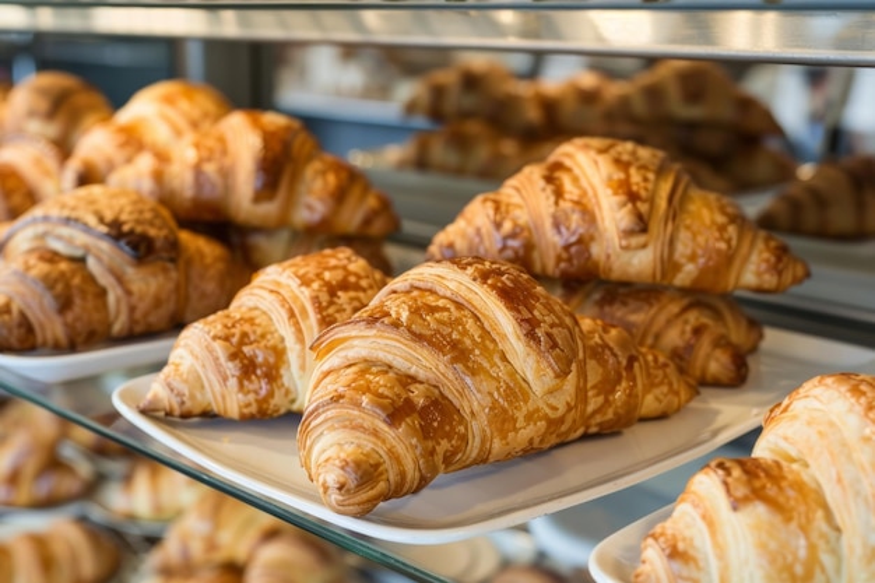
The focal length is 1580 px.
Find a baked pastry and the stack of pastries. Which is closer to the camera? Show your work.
Baked pastry: pixel (466, 380), depth ~ 55.8 cm
Stack of pastries: pixel (596, 108), depth ~ 100.2 cm
Depths: 55.8 < 100.2
Closer: baked pastry
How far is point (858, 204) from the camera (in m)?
0.83
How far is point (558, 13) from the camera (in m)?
0.60
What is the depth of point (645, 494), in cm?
58.1
